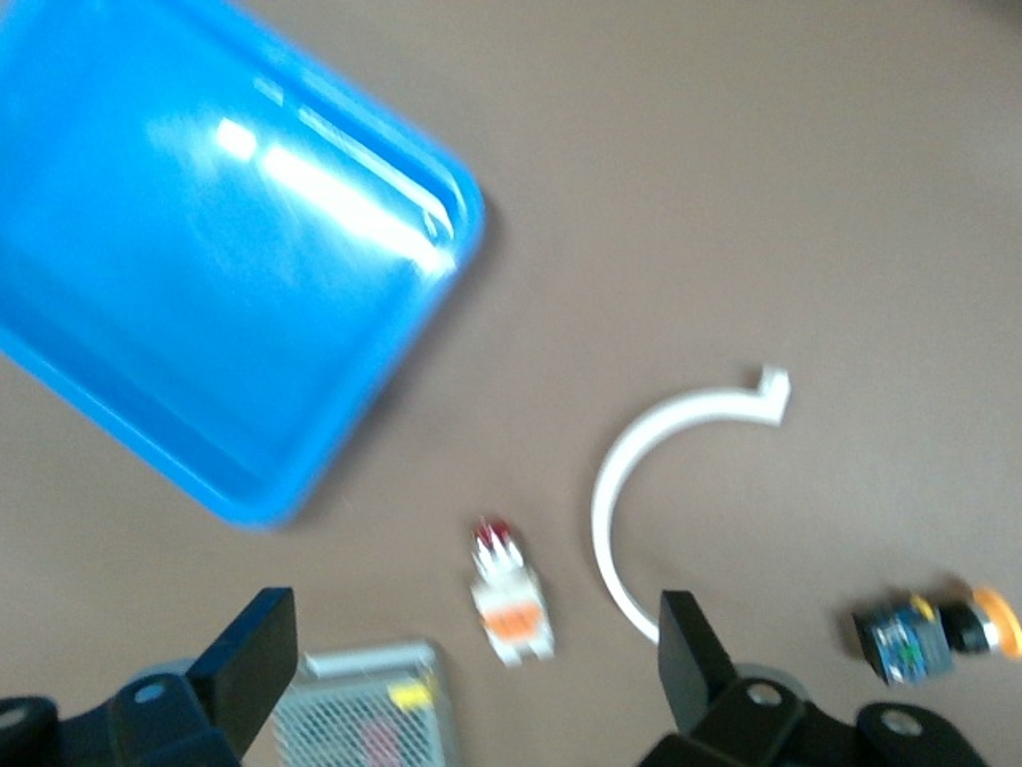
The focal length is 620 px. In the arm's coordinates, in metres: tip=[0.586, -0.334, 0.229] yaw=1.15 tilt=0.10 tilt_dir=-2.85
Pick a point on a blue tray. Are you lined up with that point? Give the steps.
Blue tray: at (232, 240)
Where the gripper would land: (526, 484)
Offset right in the image ≈ -0.191 m
Offset up in the image ≈ 0.162 m
Image right, in the arm's axes = (cos(yaw), sin(yaw)) = (cos(1.15), sin(1.15)) = (0.408, 0.913)
Image up, in the arm's axes = (-sin(yaw), cos(yaw)) = (-0.913, 0.408)
Move = offset right · image right + offset up · image up = -0.191 · (0.408, 0.913) + 0.162 · (-0.913, 0.408) = (-0.226, -0.108) m
Goal = tip + move = (0.586, -0.334) + (-0.226, -0.108) = (0.360, -0.442) m
Distance to move = √((-0.226)² + (-0.108)²) = 0.250 m
Lined up (within 0.02 m)? 0.250 ≥ 0.02, so no
